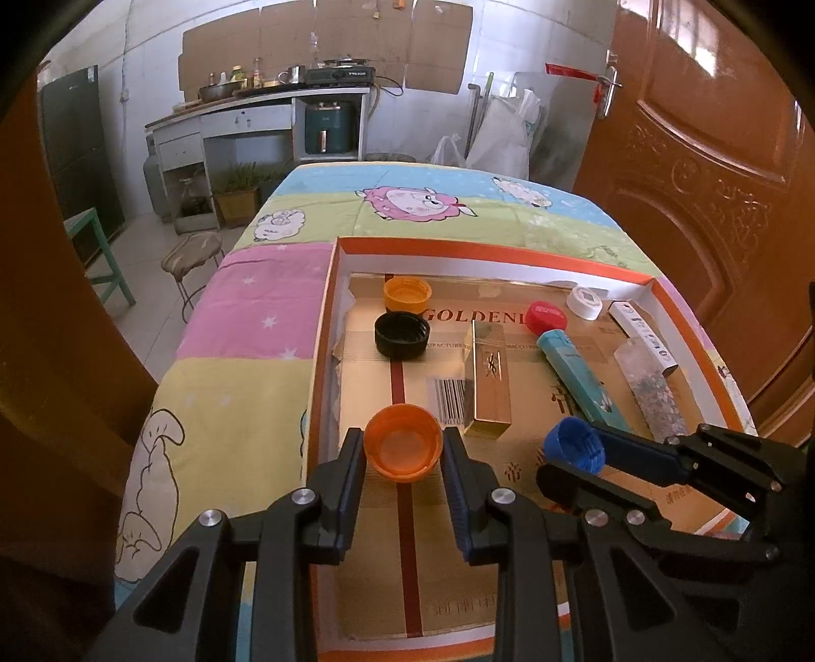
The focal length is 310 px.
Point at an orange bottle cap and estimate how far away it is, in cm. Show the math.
Pixel: (403, 293)
Edge pixels: (383, 291), (429, 297)
Size in the image = √((429 − 383)² + (297 − 291)²) = 46 px
Physical size ≈ 3.0 cm
Distance = focal length × physical size ÷ size in the image = 310 × 3.0 ÷ 46 = 20.2 cm
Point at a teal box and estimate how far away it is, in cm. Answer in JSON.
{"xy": [561, 352], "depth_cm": 17.0}
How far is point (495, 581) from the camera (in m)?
0.106
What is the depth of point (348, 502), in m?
0.082
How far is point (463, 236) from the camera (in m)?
0.286
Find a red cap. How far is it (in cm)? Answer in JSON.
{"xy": [544, 315], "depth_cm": 19.6}
